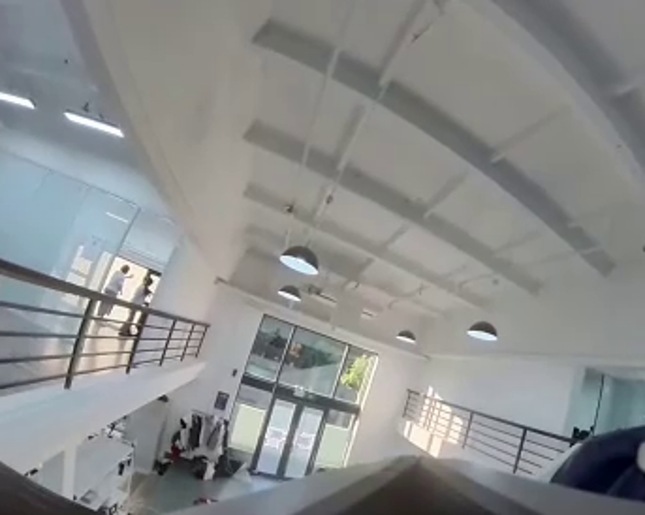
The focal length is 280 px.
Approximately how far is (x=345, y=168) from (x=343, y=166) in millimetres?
137

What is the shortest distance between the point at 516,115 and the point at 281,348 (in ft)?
22.133

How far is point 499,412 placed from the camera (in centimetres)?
384.6

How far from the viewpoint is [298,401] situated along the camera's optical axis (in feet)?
22.429

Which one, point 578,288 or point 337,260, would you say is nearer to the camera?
point 578,288

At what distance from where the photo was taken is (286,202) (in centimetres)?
524.3

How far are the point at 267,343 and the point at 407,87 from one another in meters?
6.250

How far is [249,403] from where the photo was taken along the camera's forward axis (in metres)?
6.636

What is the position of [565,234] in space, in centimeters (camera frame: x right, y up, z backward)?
(291.4, 45.5, -273.8)

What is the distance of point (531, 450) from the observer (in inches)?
113.79

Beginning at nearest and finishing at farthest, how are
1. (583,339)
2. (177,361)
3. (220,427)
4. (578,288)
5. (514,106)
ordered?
(514,106), (583,339), (578,288), (177,361), (220,427)

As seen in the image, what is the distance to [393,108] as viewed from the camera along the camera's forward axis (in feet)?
8.798

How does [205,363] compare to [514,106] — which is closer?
[514,106]

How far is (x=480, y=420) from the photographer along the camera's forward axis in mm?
4120

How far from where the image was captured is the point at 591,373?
10.506 ft

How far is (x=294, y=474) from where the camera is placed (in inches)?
246.75

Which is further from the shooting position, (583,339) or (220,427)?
(220,427)

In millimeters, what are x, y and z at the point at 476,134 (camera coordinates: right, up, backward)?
(1455, 1329, -2593)

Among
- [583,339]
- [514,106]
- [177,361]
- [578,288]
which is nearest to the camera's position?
[514,106]

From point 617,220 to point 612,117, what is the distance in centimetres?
164.1

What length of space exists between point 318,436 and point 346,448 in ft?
2.795

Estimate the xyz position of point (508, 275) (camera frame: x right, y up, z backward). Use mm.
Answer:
(2960, -181, -3958)

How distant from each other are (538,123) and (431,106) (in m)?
1.025
